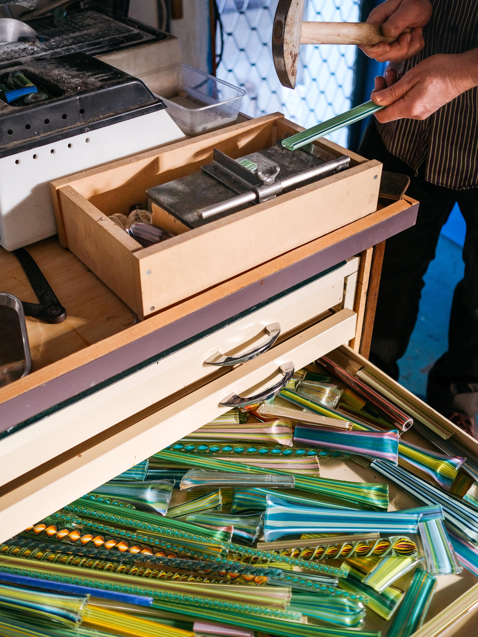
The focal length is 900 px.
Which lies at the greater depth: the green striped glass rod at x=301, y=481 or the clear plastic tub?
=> The clear plastic tub.
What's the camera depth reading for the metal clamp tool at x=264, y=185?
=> 1102 millimeters.
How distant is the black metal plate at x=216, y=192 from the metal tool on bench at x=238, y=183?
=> 31 millimeters.
